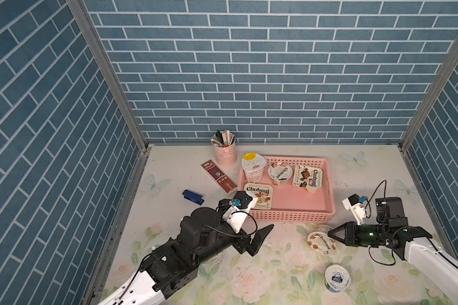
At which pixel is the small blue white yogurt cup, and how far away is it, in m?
(337, 277), 0.808 m
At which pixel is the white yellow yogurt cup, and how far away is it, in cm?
(254, 164), 102.6 cm
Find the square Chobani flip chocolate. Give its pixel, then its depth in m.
(304, 175), 1.066 m
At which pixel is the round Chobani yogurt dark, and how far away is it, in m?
(279, 173), 1.059 m
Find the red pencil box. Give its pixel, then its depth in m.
(222, 179), 1.093 m
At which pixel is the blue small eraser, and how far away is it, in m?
(194, 197), 1.033 m
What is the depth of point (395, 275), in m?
0.872
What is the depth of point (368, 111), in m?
1.130
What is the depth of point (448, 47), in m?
0.937
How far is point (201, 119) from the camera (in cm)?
116.1
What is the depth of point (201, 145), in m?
1.246
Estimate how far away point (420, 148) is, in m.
1.172
